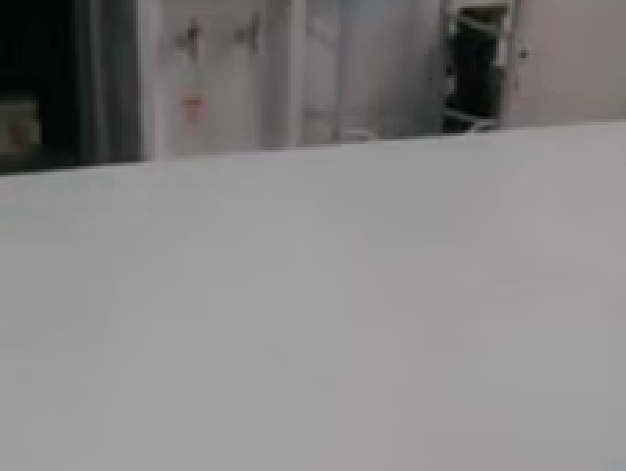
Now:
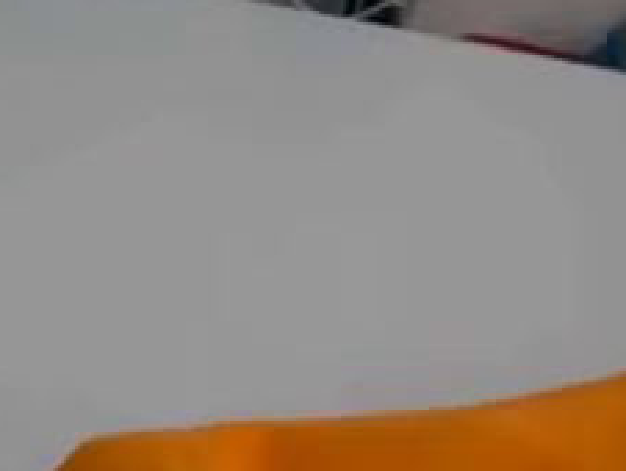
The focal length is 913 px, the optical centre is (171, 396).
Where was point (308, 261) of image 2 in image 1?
[315, 333]
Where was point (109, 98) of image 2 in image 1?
[143, 249]
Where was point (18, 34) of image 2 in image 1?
[69, 221]
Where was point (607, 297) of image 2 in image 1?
[624, 306]
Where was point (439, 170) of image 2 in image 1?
[450, 238]
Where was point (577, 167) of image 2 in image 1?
[599, 205]
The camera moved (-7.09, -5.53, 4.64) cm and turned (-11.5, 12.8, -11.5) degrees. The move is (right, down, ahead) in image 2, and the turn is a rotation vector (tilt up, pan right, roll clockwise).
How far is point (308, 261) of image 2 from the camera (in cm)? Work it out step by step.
Match in image 1: (315, 333)
Lens distortion: small
Corrected for the turn = (315, 333) rotated by (11.5, -12.8, 11.5) degrees = (140, 157)
Disparity in x = 140 − 308 = -168 px
Pixels from centre = 140 − 171 = -31 px
Depth = (focal length × move right − pixels from centre × move ahead) / disparity = (913 × (-7.09) − (-31) × 4.64) / (-168) = (-6473.17 − (-143.84)) / (-168) = -6329.33 / (-168) = 37.7 cm
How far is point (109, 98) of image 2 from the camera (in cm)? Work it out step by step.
Match in image 1: (143, 249)
Lens distortion: small
Corrected for the turn = (143, 249) rotated by (11.5, -12.8, 11.5) degrees = (-20, 20)
Disparity in x = -20 − 109 = -129 px
Pixels from centre = -20 − 171 = -191 px
Depth = (focal length × move right − pixels from centre × move ahead) / disparity = (913 × (-7.09) − (-191) × 4.64) / (-129) = (-6473.17 − (-886.24)) / (-129) = -5586.93 / (-129) = 43.3 cm
